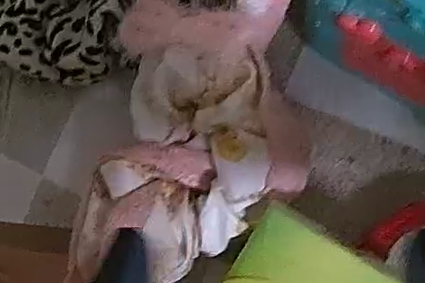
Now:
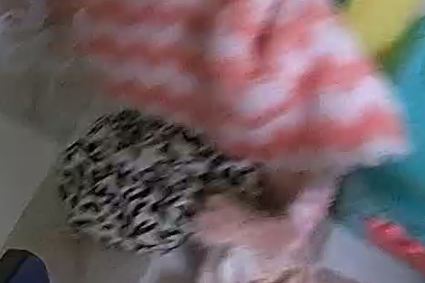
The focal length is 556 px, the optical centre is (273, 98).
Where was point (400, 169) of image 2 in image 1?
out of view
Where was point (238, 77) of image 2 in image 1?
out of view
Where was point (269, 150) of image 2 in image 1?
out of view
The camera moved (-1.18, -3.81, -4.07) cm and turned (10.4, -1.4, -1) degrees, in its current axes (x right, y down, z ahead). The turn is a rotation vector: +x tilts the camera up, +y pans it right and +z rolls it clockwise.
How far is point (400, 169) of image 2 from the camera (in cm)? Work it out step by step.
In image 1: out of view, so can't triangulate
Estimated depth ≈ 16.5 cm
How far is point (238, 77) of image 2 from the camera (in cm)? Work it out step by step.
In image 1: out of view, so can't triangulate
Estimated depth ≈ 16.5 cm
